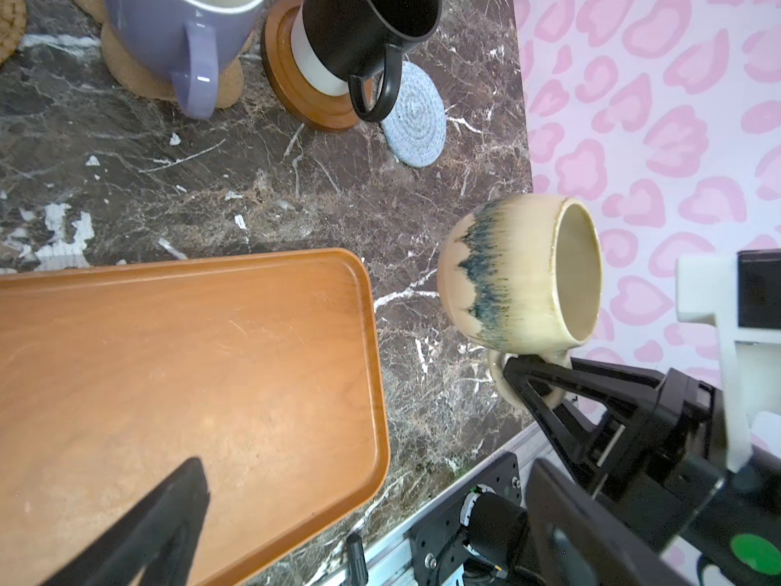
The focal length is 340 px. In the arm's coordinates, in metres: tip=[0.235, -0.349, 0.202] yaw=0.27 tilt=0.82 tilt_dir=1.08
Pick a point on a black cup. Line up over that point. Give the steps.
Black cup: pixel (367, 24)
Going straight down, the gripper lands at: (203, 380)
Gap right in the image ~ 0.070 m
Gap up in the image ~ 0.223 m
Image right, in the arm's axes = (cos(yaw), sin(yaw)) = (cos(0.27), sin(0.27)) = (0.964, 0.267)
Image up, in the arm's axes = (-sin(yaw), cos(yaw)) = (-0.267, 0.964)
Move = gap right * image right + gap up * image up = 0.070 * (0.964, 0.267) + 0.223 * (-0.267, 0.964) = (0.008, 0.234) m
Goal = tip + move = (0.235, -0.349) + (0.008, 0.234) = (0.243, -0.115) m
Distance to move = sqrt(0.008**2 + 0.234**2) = 0.234 m
Lined up to begin with (within 0.02 m)? 0.234 >= 0.02, so no
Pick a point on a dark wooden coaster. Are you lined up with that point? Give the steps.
Dark wooden coaster: pixel (324, 112)
Going straight down, the gripper lands at: (203, 380)
Gap right in the image ~ 0.090 m
Gap up in the image ~ 0.217 m
Image right, in the arm's axes = (cos(yaw), sin(yaw)) = (cos(0.27), sin(0.27)) = (0.964, 0.267)
Image up, in the arm's axes = (-sin(yaw), cos(yaw)) = (-0.267, 0.964)
Move = gap right * image right + gap up * image up = 0.090 * (0.964, 0.267) + 0.217 * (-0.267, 0.964) = (0.029, 0.233) m
Goal = tip + move = (0.235, -0.349) + (0.029, 0.233) = (0.264, -0.116) m
Distance to move = sqrt(0.029**2 + 0.233**2) = 0.235 m
Lined up (within 0.02 m)? 0.235 >= 0.02, so no
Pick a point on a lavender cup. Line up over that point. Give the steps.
Lavender cup: pixel (184, 28)
Going straight down, the gripper lands at: (203, 380)
Gap right in the image ~ -0.033 m
Gap up in the image ~ 0.185 m
Image right, in the arm's axes = (cos(yaw), sin(yaw)) = (cos(0.27), sin(0.27)) = (0.964, 0.267)
Image up, in the arm's axes = (-sin(yaw), cos(yaw)) = (-0.267, 0.964)
Move = gap right * image right + gap up * image up = -0.033 * (0.964, 0.267) + 0.185 * (-0.267, 0.964) = (-0.081, 0.170) m
Goal = tip + move = (0.235, -0.349) + (-0.081, 0.170) = (0.154, -0.179) m
Distance to move = sqrt((-0.081)**2 + 0.170**2) = 0.188 m
Lined up to begin with (within 0.02 m)? 0.188 >= 0.02, so no
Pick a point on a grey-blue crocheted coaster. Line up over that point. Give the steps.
Grey-blue crocheted coaster: pixel (413, 124)
Going straight down, the gripper lands at: (203, 380)
Gap right in the image ~ 0.206 m
Gap up in the image ~ 0.244 m
Image right, in the arm's axes = (cos(yaw), sin(yaw)) = (cos(0.27), sin(0.27)) = (0.964, 0.267)
Image up, in the arm's axes = (-sin(yaw), cos(yaw)) = (-0.267, 0.964)
Move = gap right * image right + gap up * image up = 0.206 * (0.964, 0.267) + 0.244 * (-0.267, 0.964) = (0.133, 0.290) m
Goal = tip + move = (0.235, -0.349) + (0.133, 0.290) = (0.368, -0.059) m
Distance to move = sqrt(0.133**2 + 0.290**2) = 0.319 m
Lined up to begin with (within 0.02 m)? 0.319 >= 0.02, so no
